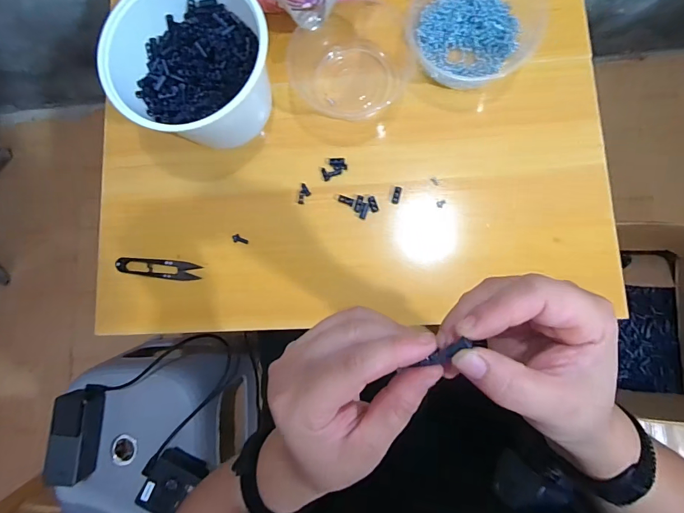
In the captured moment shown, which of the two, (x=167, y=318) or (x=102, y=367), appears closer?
(x=167, y=318)

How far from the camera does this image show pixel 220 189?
1.533 feet

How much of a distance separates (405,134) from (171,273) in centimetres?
32.3

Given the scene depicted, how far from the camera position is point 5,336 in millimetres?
979

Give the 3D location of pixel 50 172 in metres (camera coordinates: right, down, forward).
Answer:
(-0.807, -0.234, 1.067)

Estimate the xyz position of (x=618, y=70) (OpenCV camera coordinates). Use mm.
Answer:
(661, -446, 926)

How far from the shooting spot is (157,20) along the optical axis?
1.354 ft

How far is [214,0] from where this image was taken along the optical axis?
405 mm

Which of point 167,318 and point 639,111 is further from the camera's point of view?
point 639,111

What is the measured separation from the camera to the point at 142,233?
0.462 m

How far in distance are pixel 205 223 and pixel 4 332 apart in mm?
883

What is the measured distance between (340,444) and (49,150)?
125.1 cm

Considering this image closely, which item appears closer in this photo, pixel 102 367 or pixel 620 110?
pixel 102 367

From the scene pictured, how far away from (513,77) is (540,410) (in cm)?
41.2

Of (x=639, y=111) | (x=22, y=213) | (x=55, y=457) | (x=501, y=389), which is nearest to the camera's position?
(x=501, y=389)

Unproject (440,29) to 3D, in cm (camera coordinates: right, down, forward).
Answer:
(11.5, -26.5, 44.7)

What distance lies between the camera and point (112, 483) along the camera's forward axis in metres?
0.633

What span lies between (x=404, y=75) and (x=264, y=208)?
0.230 m

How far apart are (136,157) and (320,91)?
0.783ft

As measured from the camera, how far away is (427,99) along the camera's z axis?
46.3 centimetres

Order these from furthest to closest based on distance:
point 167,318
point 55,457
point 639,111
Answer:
point 639,111 → point 55,457 → point 167,318

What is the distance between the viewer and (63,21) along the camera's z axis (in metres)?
0.721

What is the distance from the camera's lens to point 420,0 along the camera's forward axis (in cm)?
43.6
